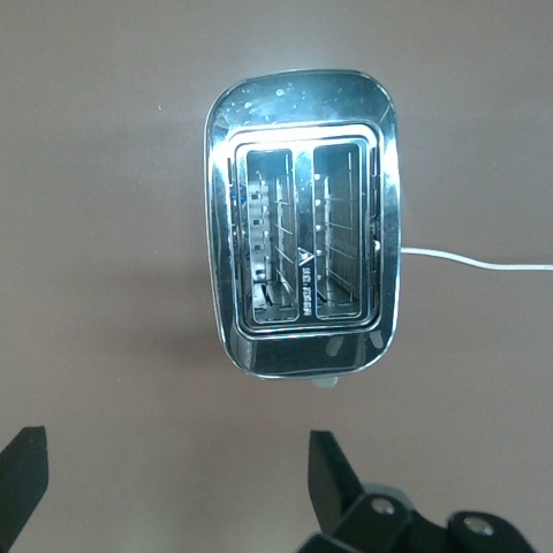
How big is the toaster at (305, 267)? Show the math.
Real size ≈ 24.4 cm
Edges: (297, 71), (310, 376)
Size in the image = √((310 − 297)² + (376 − 71)²) = 305 px
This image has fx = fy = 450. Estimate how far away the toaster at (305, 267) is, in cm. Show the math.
Depth = focal length × real size / size in the image = 450 × 24.4 / 305 = 36.0 cm
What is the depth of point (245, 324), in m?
0.37
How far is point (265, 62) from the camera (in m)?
0.50
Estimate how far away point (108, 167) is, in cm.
52.8
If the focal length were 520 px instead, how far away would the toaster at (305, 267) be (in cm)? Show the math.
Depth = focal length × real size / size in the image = 520 × 24.4 / 305 = 41.6 cm
